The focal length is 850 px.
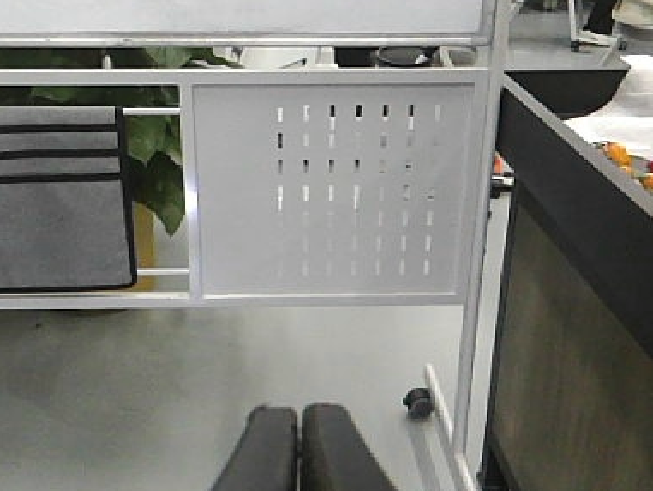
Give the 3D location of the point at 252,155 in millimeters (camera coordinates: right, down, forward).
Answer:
(-111, -135, 1274)

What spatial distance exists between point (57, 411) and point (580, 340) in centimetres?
113.5

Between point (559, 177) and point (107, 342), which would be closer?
point (559, 177)

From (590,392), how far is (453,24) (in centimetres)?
53.8

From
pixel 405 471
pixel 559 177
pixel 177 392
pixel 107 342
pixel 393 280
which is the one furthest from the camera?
pixel 107 342

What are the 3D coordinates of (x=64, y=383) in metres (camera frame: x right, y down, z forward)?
(-0.580, 0.306, 1.859)

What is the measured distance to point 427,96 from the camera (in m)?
1.25

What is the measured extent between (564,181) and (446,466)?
2.512 feet

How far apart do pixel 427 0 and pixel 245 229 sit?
1.414 ft

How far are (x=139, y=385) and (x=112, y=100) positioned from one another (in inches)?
28.85

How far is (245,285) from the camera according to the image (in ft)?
4.47

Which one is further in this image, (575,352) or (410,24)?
(410,24)

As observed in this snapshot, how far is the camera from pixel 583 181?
3.153 feet

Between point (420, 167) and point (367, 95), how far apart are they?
13.9 centimetres

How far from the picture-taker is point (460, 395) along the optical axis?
4.751 ft

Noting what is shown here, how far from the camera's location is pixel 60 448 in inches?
64.43

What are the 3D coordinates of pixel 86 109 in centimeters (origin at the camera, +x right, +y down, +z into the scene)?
(-34.5, -19.6, 121.4)

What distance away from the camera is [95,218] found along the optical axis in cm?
128.1

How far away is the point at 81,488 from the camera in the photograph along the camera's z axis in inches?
60.24

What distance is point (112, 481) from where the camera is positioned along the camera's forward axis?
1.55m

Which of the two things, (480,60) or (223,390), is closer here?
(480,60)

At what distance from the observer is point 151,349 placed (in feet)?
6.56

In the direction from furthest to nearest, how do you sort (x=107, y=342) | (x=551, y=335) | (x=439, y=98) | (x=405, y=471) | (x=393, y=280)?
1. (x=107, y=342)
2. (x=405, y=471)
3. (x=393, y=280)
4. (x=439, y=98)
5. (x=551, y=335)
